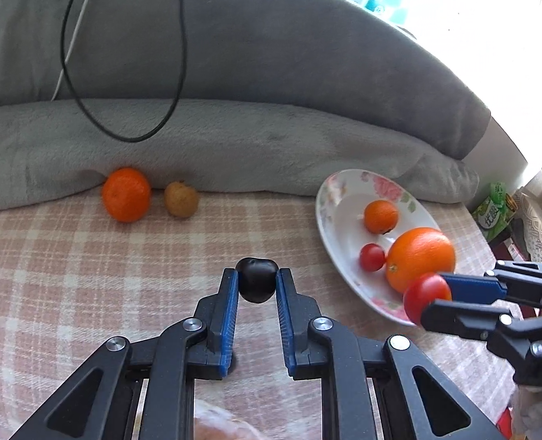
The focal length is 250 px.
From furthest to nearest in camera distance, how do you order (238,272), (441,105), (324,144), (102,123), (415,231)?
(441,105)
(324,144)
(415,231)
(102,123)
(238,272)

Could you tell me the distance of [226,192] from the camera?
233 mm

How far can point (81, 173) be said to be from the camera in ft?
0.527

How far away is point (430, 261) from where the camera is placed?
0.178 meters

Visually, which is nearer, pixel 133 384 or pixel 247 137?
pixel 133 384

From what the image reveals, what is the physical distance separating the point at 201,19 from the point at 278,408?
0.286 meters

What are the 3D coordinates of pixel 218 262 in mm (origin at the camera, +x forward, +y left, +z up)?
(189, 40, -33)

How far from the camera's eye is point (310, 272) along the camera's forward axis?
21.0cm

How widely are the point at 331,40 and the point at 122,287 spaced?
26.8 centimetres

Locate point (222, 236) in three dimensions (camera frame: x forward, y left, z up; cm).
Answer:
(20.4, 4.0, -1.4)

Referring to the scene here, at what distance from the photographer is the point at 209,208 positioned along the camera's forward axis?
21.8cm

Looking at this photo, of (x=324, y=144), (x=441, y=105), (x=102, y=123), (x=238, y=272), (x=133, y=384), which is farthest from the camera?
(x=441, y=105)

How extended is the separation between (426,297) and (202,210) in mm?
183

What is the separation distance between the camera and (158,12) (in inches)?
5.11

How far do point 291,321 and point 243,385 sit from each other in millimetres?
92

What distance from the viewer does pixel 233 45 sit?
173mm

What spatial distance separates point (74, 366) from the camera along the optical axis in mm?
103

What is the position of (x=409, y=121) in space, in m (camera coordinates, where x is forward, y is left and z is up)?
(0.289, -0.190, 0.131)

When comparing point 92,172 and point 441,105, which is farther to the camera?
point 441,105

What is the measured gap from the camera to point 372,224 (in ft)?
0.797

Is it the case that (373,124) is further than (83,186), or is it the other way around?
(373,124)

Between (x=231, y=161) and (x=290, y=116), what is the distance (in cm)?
7.2

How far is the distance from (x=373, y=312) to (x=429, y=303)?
99mm
